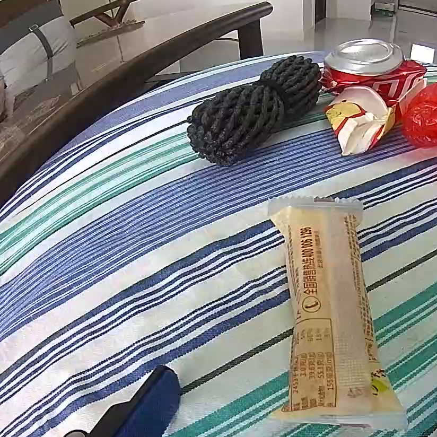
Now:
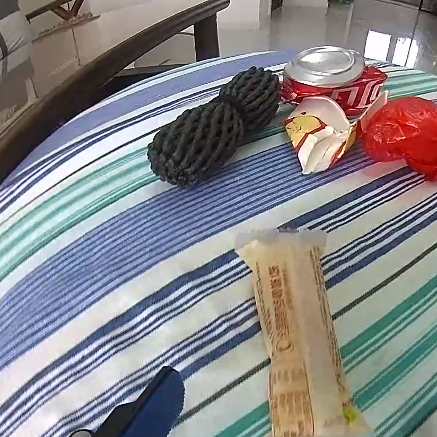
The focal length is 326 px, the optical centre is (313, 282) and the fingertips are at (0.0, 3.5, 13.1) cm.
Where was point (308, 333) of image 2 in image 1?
[337, 295]
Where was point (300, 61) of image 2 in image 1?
[340, 52]
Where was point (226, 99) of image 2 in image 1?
[266, 82]
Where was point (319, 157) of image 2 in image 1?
[358, 139]
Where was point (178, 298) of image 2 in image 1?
[207, 263]
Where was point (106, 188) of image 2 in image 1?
[145, 166]
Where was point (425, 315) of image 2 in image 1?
out of view
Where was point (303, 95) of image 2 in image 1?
[343, 84]
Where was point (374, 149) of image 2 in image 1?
[414, 132]
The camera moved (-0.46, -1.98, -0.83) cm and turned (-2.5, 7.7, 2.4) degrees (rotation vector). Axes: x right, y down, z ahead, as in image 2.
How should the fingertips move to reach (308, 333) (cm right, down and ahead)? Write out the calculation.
In image 1: (337, 295)
Lens distortion: small
Corrected for the turn = (337, 295) rotated by (2.5, -7.7, -2.4) degrees = (293, 281)
Disparity in y = 281 - 333 = -52 px
Pixels from centre = 281 - 282 = -1 px
Depth = (focal length * move down - pixels from centre * move ahead) / disparity = (326 * (-1.98) - (-1) * (-0.83)) / (-52) = (-645.48 - 0.83) / (-52) = -646.31 / (-52) = 12.4 cm
Right of the camera = (x - centre x) * depth / focal length = (308 - 313) * 12.4 / 326 = -0.2 cm
Down from the camera = (y - centre y) * depth / focal length = (333 - 282) * 12.4 / 326 = 1.9 cm
From the fingertips = (right, down, depth) - fingertips = (-0.2, 1.9, 12.4) - (0.0, 3.5, 13.1) = (-0.2, -1.6, -0.7) cm
If I closed now, would that point be between the fingertips? maybe
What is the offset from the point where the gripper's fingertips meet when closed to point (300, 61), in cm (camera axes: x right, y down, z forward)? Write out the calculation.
In image 1: (340, 52)
Lens distortion: too large to triangulate
Depth by eye ~ 21.6 cm
Right of the camera ~ -1.0 cm
Down from the camera ~ -17.6 cm
From the fingertips = (right, down, depth) - fingertips = (-1.0, -17.6, 21.6) - (0.0, 3.5, 13.1) = (-1.0, -21.1, 8.5) cm
If I closed now, would that point be between the fingertips? no
